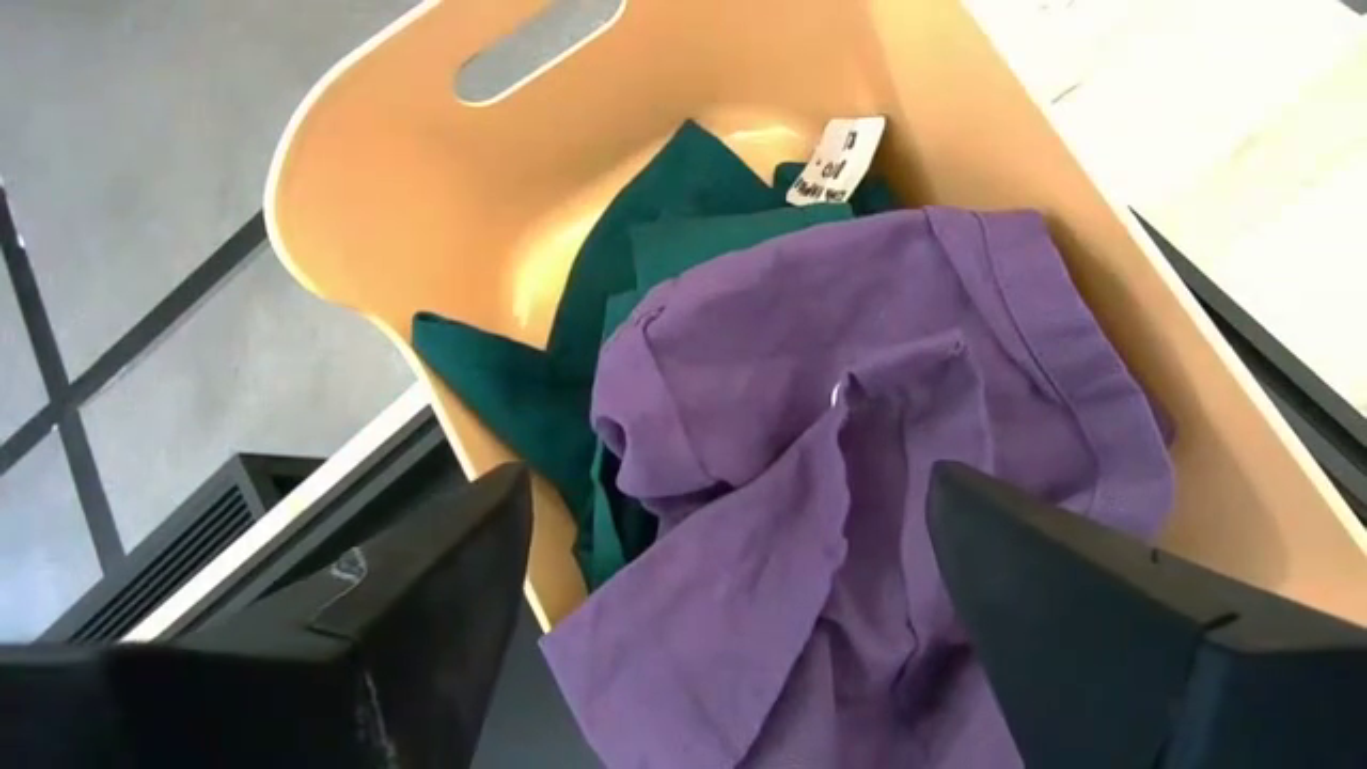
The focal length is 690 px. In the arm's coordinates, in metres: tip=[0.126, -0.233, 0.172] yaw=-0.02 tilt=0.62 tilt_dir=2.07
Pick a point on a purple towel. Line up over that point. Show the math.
Purple towel: pixel (855, 492)
Spot straight below the gripper: (815, 503)
Gap right in the image ≈ 0.009 m
Gap up in the image ≈ 0.002 m
Image right, in the arm's axes = (cos(yaw), sin(yaw)) = (cos(-0.02), sin(-0.02)) = (1.000, -0.020)
Image up, in the arm's axes = (-sin(yaw), cos(yaw)) = (0.020, 1.000)
Move = gap right × image right + gap up × image up = 0.009 × (1.000, -0.020) + 0.002 × (0.020, 1.000) = (0.009, 0.002) m
Target = tip + move = (0.126, -0.233) + (0.009, 0.002) = (0.135, -0.231) m
Length of the move = √(0.009² + 0.002²) = 0.009 m
Lined up before the move (within 0.02 m)? 0.009 < 0.02, so yes
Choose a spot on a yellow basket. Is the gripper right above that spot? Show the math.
Yellow basket: pixel (364, 193)
Spot straight below the gripper: (815, 503)
Gap right in the image ≈ -0.135 m
Gap up in the image ≈ 0.094 m
Image right, in the arm's axes = (cos(yaw), sin(yaw)) = (cos(-0.02), sin(-0.02)) = (1.000, -0.020)
Image up, in the arm's axes = (-sin(yaw), cos(yaw)) = (0.020, 1.000)
Move = gap right × image right + gap up × image up = -0.135 × (1.000, -0.020) + 0.094 × (0.020, 1.000) = (-0.133, 0.097) m
Target = tip + move = (0.126, -0.233) + (-0.133, 0.097) = (-0.007, -0.136) m
Length of the move = √((-0.133)² + 0.097²) = 0.165 m
Lined up (within 0.02 m)? 0.165 ≥ 0.02, so no
